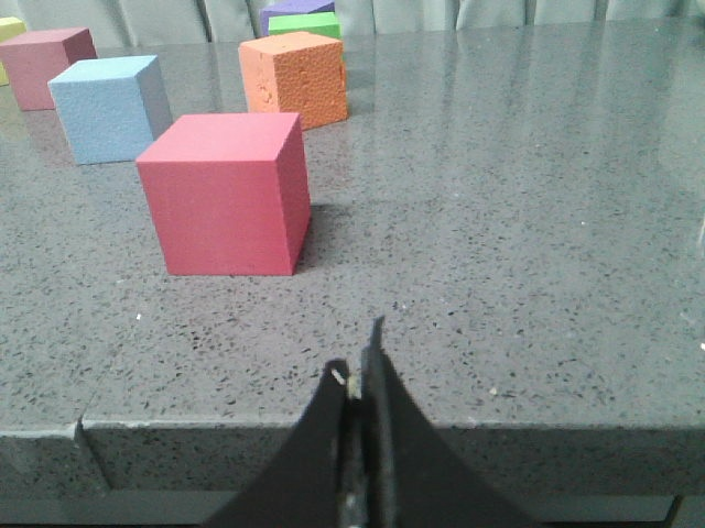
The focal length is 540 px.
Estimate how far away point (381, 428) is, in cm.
8.4
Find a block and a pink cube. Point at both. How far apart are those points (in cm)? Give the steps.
Block: pixel (224, 176), depth ~ 23.4 cm
Pink cube: pixel (35, 55), depth ~ 49.2 cm
Gap across the image ~ 27.0 cm
Depth gap = 49.2 - 23.4 = 25.8 cm
Straight-line distance = sqrt(gap across the image**2 + depth gap**2) = sqrt(27.0**2 + 25.8**2) = 37.3 cm
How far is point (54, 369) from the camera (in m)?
0.216
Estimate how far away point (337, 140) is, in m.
0.407
